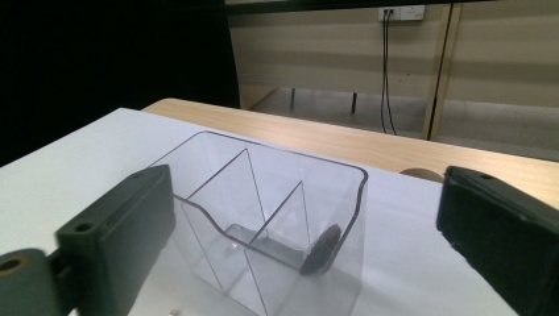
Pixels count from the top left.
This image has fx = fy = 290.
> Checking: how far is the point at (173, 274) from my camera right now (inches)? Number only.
9.1
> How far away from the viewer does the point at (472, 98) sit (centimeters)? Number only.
122.3
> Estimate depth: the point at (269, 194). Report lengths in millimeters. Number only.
206
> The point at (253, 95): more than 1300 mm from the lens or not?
yes
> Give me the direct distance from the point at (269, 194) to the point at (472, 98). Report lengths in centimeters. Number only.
135.2
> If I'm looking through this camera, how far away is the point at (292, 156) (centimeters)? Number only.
17.5
